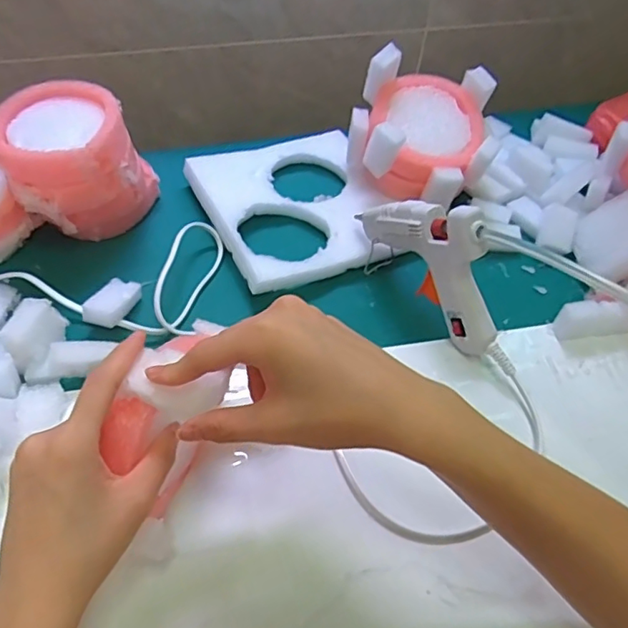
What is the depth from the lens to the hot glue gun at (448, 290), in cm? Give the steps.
Edges: (375, 206), (498, 360)
True span across the line of sight ≈ 14.6 cm
Span in pixels = √((498 - 375)² + (360 - 206)²) = 197 px
Focal length ≈ 570 px
Depth = focal length · true span / span in pixels = 570 · 14.6 / 197 = 42.2 cm
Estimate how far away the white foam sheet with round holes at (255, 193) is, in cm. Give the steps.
Edges: (217, 231), (390, 200)
True span across the line of sight ≈ 16.3 cm
Span in pixels = √((390 - 217)² + (231 - 200)²) = 176 px
Depth = focal length · true span / span in pixels = 570 · 16.3 / 176 = 52.8 cm
